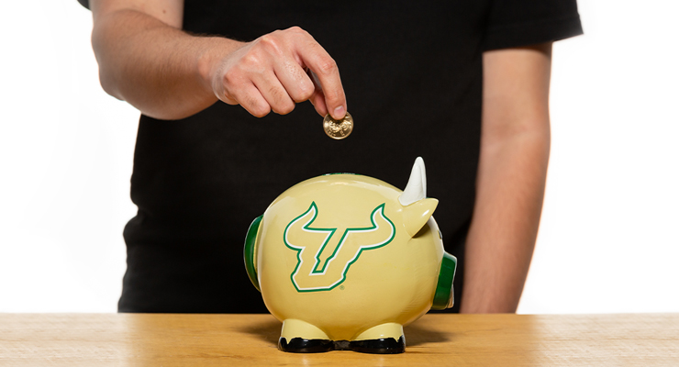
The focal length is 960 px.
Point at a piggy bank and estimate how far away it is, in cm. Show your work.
Position in the image: (350, 262)
Opposite edges: (250, 277), (453, 257)
Apparent size = √((453 − 250)² + (277 − 257)²) = 204 px
True size ≈ 17.0 cm
Depth = focal length × true size ÷ apparent size = 960 × 17.0 ÷ 204 = 80.0 cm
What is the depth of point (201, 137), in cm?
117.1
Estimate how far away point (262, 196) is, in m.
1.17
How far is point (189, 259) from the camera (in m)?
1.17
